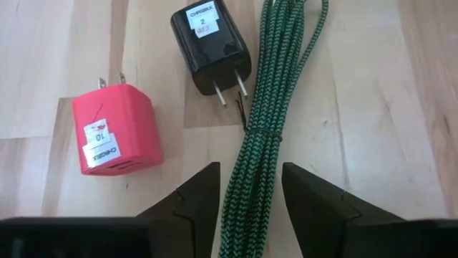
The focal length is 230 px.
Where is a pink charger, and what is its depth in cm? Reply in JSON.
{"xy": [114, 129], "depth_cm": 11.0}
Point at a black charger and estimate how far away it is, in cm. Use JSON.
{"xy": [211, 44], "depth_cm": 11.6}
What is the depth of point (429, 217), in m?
0.115
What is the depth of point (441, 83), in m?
0.129
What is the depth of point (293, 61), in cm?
13.7
